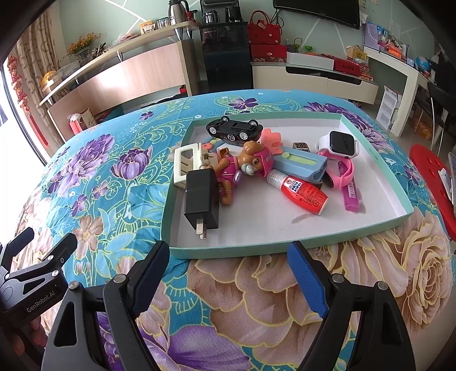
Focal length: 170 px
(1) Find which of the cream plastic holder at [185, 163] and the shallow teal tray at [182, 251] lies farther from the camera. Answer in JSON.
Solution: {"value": "cream plastic holder"}
